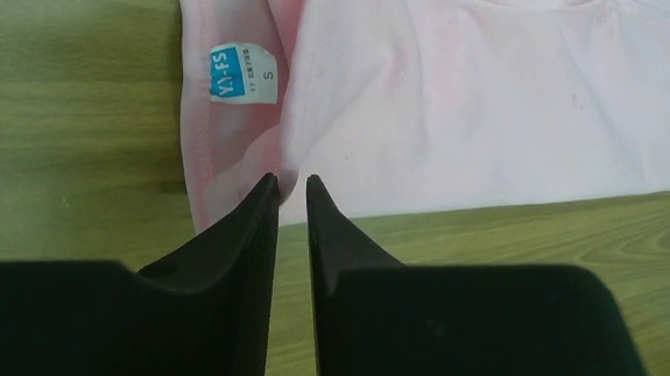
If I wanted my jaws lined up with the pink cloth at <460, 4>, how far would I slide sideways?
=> 3.2 inches right to line up with the pink cloth at <460, 4>.
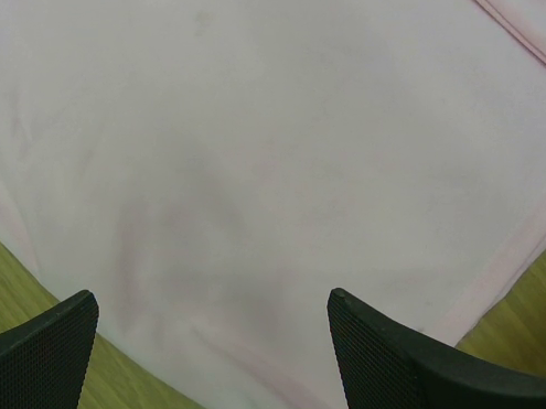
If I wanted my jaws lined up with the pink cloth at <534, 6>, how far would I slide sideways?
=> 7.0 inches right to line up with the pink cloth at <534, 6>.
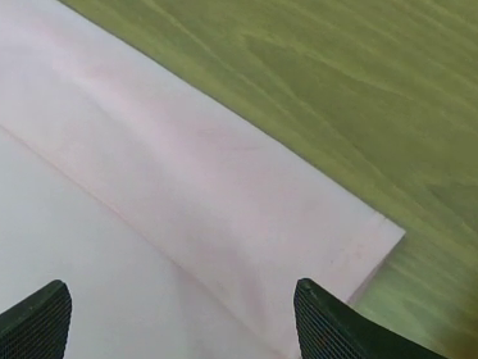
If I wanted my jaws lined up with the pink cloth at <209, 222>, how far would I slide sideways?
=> 0.5 inches right to line up with the pink cloth at <209, 222>.
